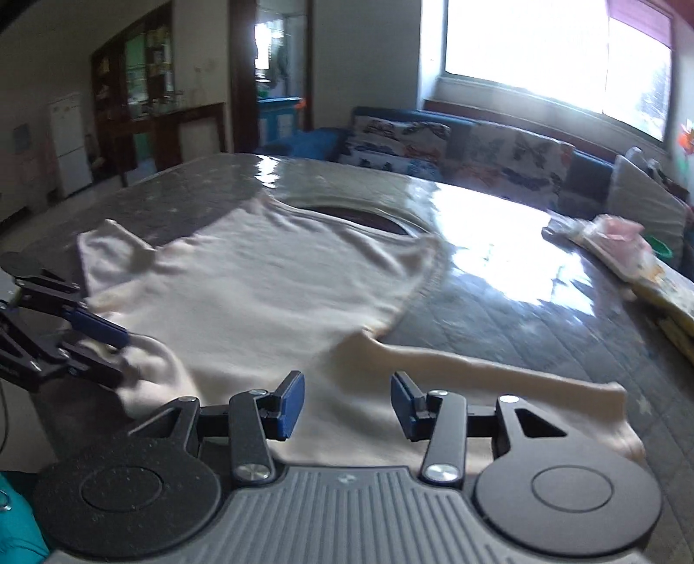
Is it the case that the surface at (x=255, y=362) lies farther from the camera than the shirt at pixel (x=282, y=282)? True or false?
False.
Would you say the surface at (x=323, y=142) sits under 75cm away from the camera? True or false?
False.
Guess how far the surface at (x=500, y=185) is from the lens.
153.2cm.
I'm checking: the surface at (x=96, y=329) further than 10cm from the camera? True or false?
True.
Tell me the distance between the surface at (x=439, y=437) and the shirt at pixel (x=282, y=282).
26.2cm.
